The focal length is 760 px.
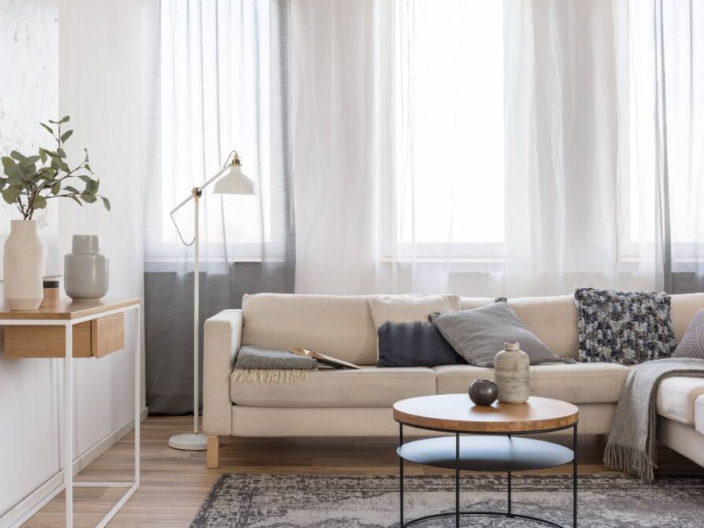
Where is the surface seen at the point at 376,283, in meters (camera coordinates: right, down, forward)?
(0.15, 0.12, 4.62)

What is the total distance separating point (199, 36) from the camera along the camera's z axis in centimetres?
459

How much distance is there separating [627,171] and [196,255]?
8.61 feet

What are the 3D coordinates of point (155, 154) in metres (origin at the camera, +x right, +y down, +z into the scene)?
(-1.20, -0.67, 4.59)

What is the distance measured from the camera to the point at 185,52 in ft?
15.1

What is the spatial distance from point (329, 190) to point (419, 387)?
1.61m

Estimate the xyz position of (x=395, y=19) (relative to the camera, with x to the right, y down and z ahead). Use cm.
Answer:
(26, -149, 464)

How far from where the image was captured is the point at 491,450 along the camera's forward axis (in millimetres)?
2847

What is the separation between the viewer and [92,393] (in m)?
3.61

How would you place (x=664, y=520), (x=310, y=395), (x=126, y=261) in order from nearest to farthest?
(x=664, y=520) < (x=310, y=395) < (x=126, y=261)

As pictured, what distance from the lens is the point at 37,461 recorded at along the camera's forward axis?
2.94 metres

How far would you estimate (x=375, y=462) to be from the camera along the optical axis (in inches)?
140

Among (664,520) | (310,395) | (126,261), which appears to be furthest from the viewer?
(126,261)

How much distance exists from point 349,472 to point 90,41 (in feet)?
7.81

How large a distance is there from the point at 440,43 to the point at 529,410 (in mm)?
2784

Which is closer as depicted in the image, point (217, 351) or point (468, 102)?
point (217, 351)

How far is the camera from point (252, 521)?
108 inches

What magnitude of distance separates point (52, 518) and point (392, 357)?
66.0 inches

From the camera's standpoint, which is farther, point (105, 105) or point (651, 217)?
point (651, 217)

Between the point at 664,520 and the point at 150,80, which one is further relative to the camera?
the point at 150,80

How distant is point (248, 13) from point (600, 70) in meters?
2.17

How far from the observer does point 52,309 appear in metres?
2.51

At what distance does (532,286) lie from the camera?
15.2 ft
